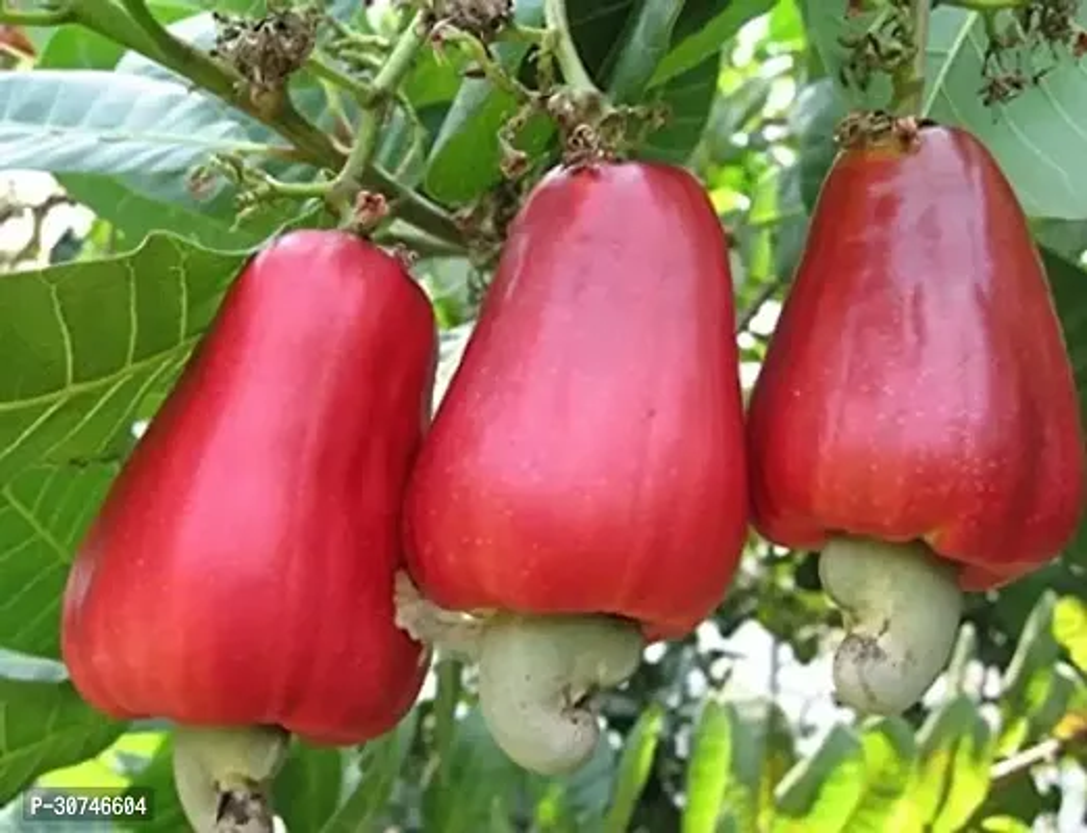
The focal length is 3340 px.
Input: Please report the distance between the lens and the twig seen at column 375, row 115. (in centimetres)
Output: 63.2
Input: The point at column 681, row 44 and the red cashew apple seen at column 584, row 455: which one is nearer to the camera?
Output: red cashew apple seen at column 584, row 455
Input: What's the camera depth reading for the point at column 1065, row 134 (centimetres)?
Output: 70.8
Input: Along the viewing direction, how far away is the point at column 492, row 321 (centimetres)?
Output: 58.3
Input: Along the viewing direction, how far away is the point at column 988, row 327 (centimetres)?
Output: 58.3
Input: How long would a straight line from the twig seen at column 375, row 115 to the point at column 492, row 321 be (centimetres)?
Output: 6.7
